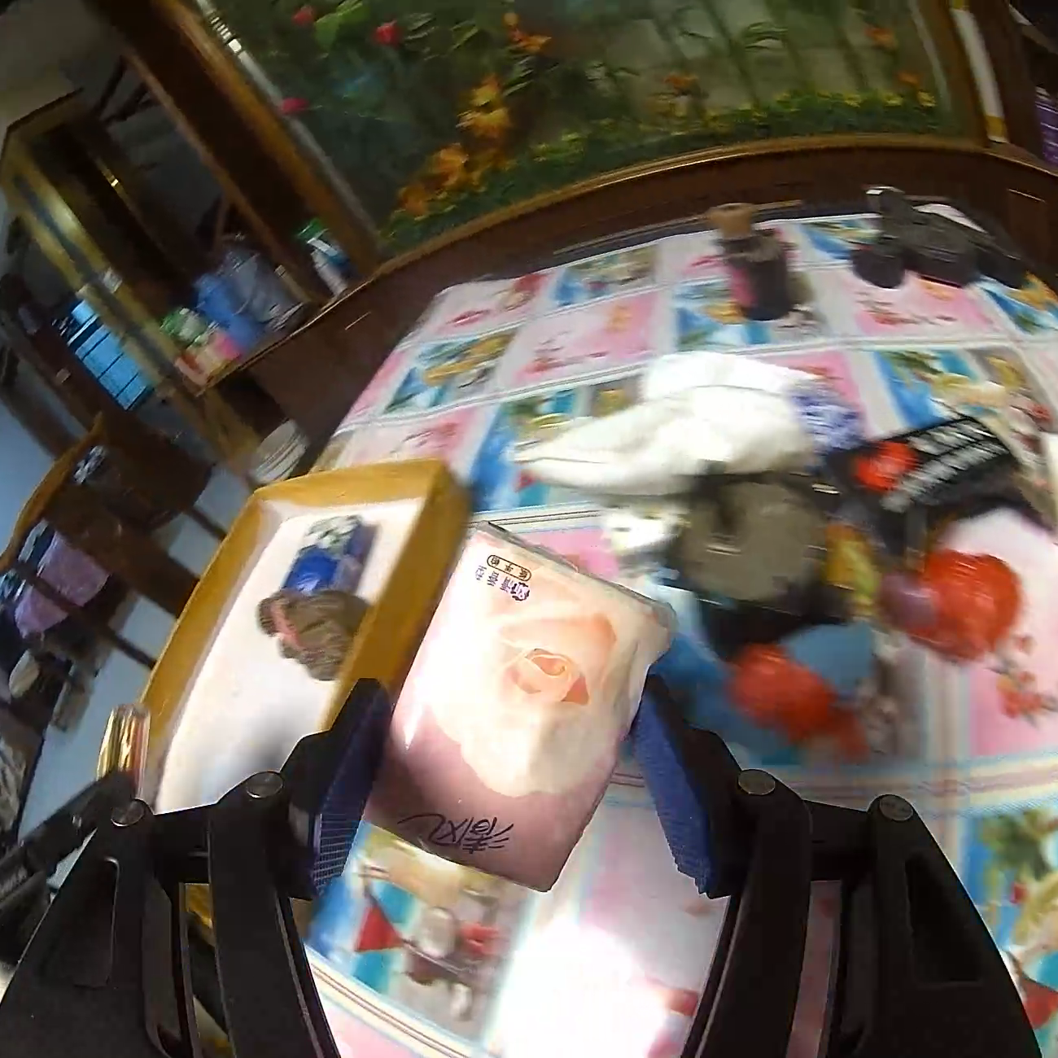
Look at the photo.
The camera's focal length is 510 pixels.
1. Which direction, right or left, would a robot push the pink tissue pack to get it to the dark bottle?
right
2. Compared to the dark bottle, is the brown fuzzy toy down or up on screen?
down
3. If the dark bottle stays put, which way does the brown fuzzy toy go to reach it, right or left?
right
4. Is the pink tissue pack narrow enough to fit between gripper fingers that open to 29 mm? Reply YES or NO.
NO
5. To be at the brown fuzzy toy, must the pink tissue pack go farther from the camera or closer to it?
farther
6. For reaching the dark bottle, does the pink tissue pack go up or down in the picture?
up
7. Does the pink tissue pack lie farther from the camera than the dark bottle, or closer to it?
closer
